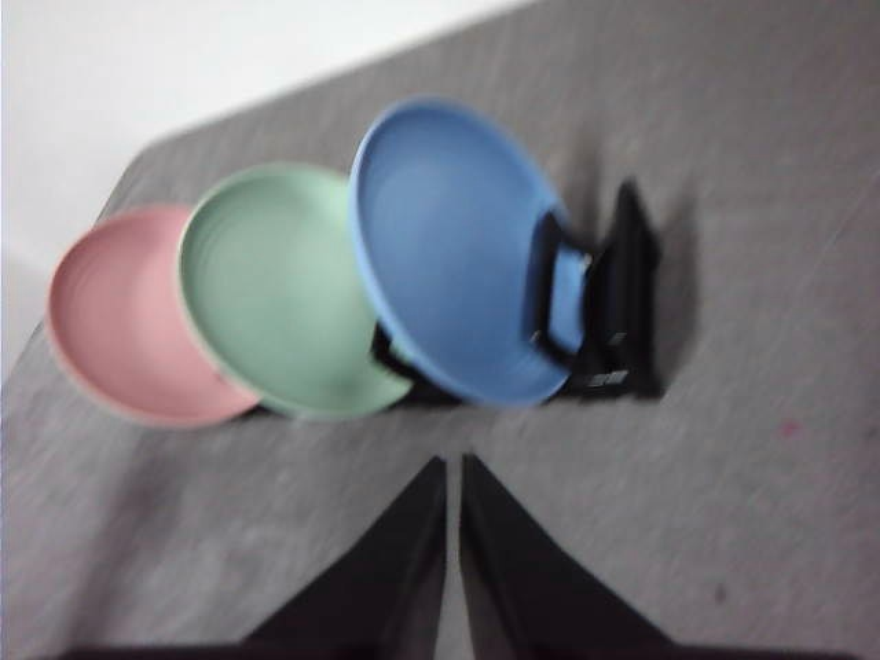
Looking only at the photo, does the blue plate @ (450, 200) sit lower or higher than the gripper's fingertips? higher
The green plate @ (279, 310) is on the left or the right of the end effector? left
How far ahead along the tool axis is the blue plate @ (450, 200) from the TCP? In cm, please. 29.6 centimeters
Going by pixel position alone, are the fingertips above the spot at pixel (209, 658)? yes
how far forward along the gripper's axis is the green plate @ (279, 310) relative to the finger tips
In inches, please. 12.6 inches
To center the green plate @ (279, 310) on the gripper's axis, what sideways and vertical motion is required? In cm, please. 12.5 centimeters to the left / 7.9 centimeters down
